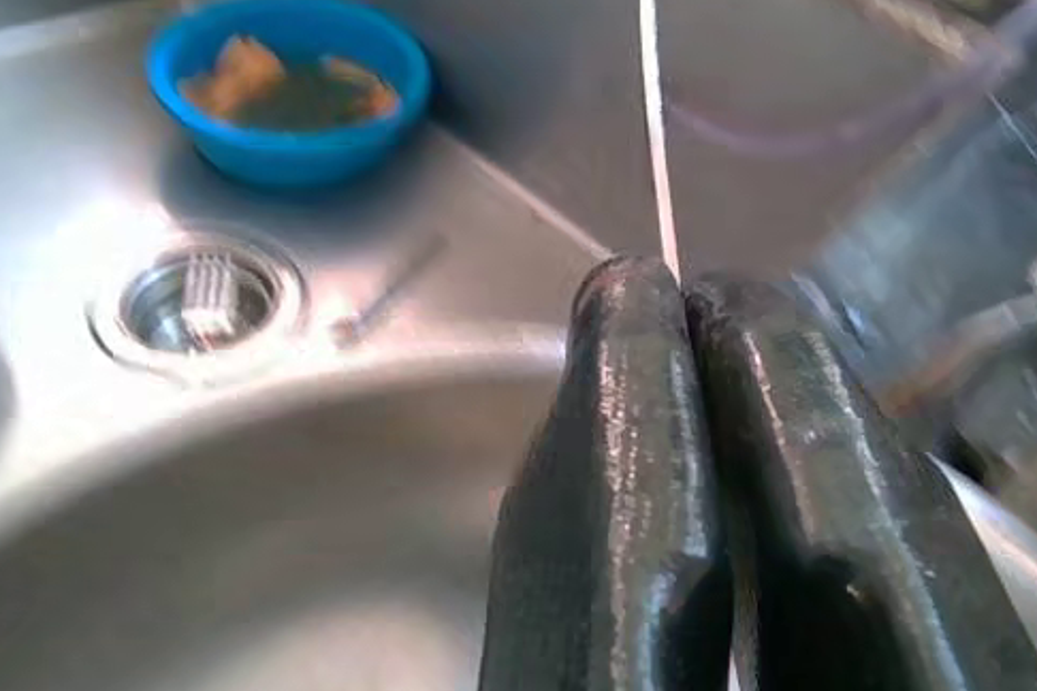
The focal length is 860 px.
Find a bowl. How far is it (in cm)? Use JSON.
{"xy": [304, 24], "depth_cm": 58.9}
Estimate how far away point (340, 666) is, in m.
0.121
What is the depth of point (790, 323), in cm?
7.5
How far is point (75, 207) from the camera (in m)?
0.485
